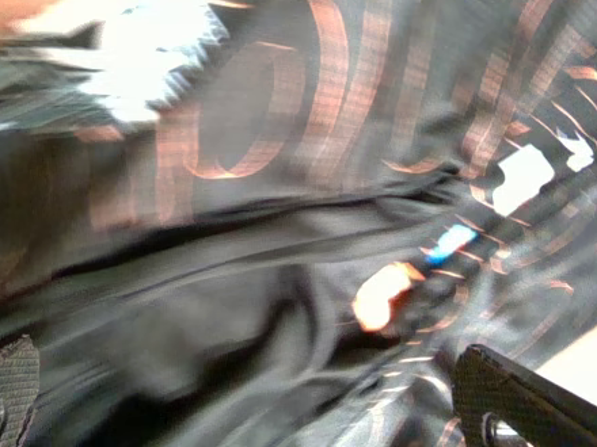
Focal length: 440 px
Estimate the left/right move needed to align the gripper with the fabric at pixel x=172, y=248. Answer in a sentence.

Lining my fingers up with the fabric at pixel x=172, y=248 takes a sideways move of 22 mm to the left.

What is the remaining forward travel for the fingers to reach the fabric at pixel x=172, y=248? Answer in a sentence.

The approach-axis offset between the TCP and the fabric at pixel x=172, y=248 is 43 mm.

